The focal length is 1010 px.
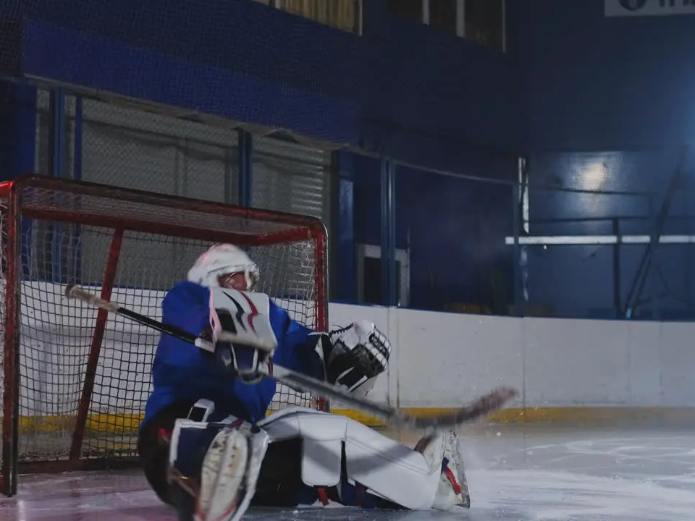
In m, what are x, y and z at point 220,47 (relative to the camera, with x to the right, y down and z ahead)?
(-1.15, -1.93, 9.10)

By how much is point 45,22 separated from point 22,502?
16.4 ft

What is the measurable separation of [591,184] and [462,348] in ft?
13.7

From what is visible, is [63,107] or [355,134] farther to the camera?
[355,134]

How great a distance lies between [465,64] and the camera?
11.6 metres

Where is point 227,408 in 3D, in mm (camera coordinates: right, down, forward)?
(-375, 463, 3154)

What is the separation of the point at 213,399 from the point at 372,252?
7.34m

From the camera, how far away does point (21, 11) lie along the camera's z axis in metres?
7.62

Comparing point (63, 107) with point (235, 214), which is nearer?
point (235, 214)

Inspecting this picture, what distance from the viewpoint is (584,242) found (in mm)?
11336

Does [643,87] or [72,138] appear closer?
[72,138]

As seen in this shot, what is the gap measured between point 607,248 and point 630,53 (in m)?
2.56

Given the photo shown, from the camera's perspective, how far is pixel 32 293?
5.11 metres

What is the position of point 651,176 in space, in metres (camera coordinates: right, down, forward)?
(3.52, -0.98, 11.80)

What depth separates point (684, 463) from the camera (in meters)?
5.13

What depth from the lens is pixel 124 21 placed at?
8378 millimetres

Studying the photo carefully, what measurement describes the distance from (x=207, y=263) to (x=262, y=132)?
5615 mm

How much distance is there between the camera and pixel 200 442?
2770 mm

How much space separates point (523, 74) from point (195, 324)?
32.2 feet

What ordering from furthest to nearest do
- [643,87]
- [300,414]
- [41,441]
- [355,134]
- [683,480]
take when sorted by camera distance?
[643,87] → [355,134] → [41,441] → [683,480] → [300,414]

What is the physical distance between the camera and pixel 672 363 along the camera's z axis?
945 cm

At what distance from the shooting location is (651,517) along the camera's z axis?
3144mm

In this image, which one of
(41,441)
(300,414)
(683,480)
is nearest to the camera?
(300,414)
